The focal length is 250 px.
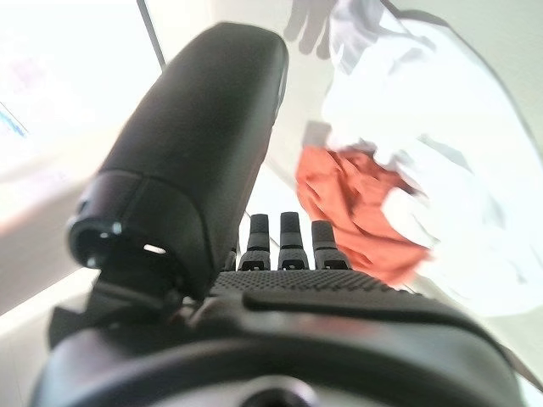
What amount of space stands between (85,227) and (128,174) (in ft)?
0.04

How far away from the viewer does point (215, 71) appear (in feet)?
0.22

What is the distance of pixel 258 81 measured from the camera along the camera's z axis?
0.238 feet

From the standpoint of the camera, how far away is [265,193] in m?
0.87

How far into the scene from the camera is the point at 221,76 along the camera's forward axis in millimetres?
68

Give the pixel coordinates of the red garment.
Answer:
(356, 204)

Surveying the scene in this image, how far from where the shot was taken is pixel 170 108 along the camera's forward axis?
0.197 ft

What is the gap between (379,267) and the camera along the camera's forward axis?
0.32 m

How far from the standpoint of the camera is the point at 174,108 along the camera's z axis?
0.06 meters

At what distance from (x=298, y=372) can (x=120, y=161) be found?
5.4cm

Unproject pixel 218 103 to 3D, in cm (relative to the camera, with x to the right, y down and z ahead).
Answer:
(-0.8, -2.4, 6.3)

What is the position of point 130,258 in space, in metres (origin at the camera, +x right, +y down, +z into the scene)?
(-0.025, 0.012, 0.054)

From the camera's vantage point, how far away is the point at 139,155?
0.05 meters
